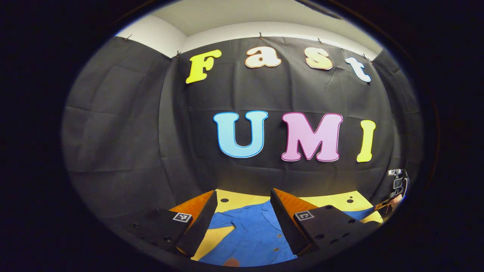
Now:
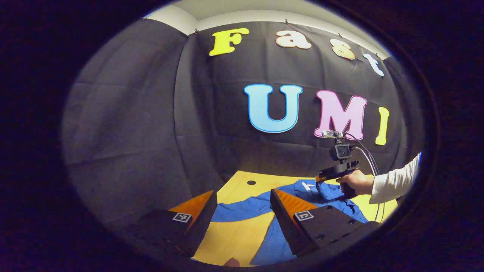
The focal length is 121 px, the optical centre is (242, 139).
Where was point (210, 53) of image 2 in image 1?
[186, 81]
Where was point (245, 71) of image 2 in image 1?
[215, 99]
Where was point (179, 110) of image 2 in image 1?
[163, 135]
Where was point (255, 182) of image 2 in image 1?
[228, 200]
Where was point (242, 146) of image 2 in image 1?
[216, 168]
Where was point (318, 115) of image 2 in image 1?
[285, 139]
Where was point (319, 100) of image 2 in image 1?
[285, 124]
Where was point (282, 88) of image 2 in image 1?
[247, 115]
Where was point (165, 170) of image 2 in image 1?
[152, 185]
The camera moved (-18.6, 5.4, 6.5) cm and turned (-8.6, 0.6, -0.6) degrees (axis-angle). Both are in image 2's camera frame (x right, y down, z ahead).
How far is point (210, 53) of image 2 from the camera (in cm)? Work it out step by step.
Same point in image 1: (186, 81)
Lens distortion: too large to triangulate
Estimated depth: about 55.3 cm
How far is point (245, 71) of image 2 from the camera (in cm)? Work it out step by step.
Same point in image 1: (215, 99)
Lens distortion: too large to triangulate
Estimated depth: about 56.6 cm
